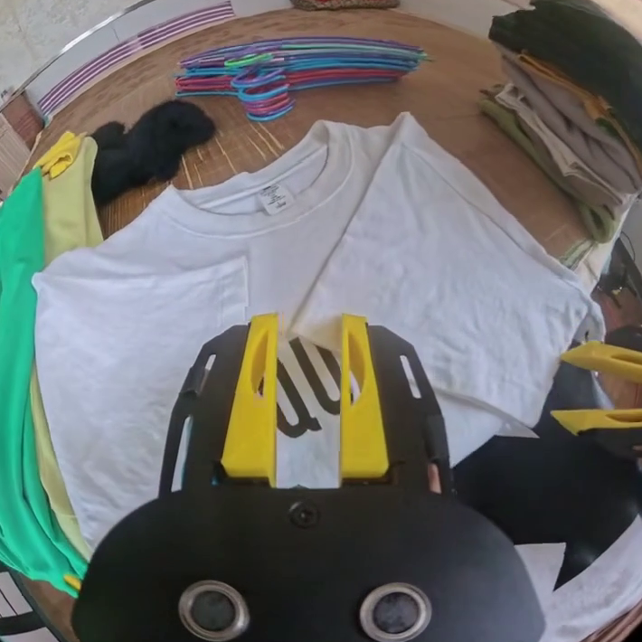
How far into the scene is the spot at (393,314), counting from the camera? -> I'd estimate 255 mm.
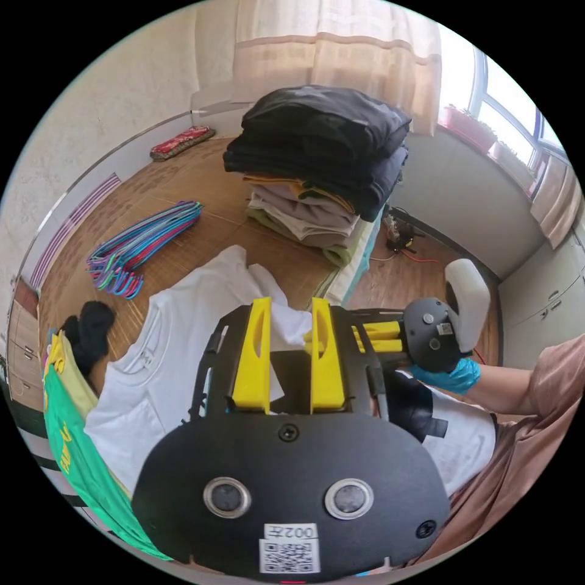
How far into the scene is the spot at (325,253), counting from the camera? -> I'd estimate 501 mm.
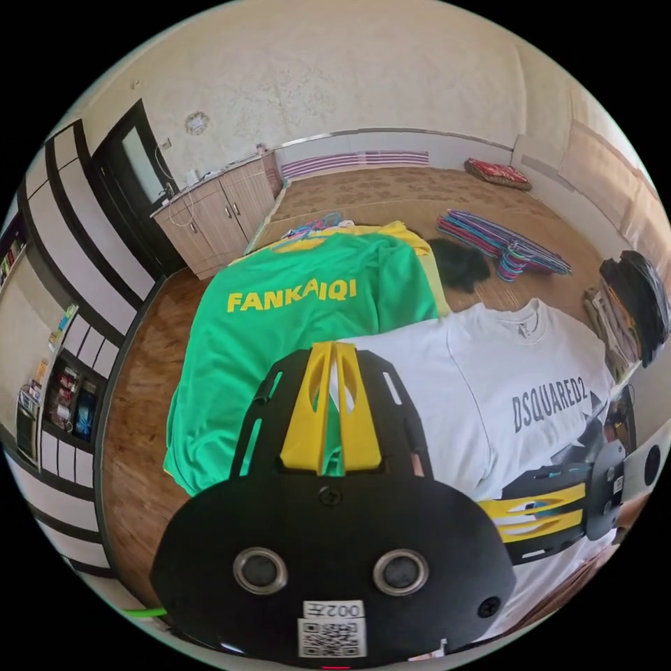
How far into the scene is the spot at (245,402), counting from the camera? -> I'd estimate 401 mm.
